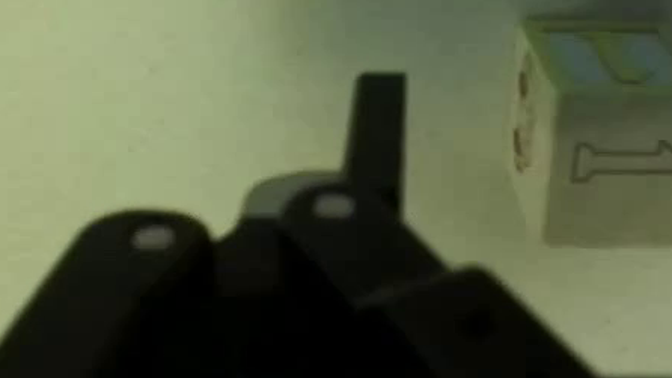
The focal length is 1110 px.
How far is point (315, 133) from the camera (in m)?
0.207
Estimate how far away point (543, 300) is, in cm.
22.8
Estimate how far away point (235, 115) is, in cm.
20.4
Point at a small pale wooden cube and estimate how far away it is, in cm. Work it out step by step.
Position in the image: (617, 107)
Edge pixels: (610, 246), (620, 23)
Apparent span = √((620 − 610)² + (246 − 23)²) = 223 px
Actual span ≈ 3.9 cm
Depth = focal length × actual span ÷ apparent span = 1110 × 3.9 ÷ 223 = 19.4 cm
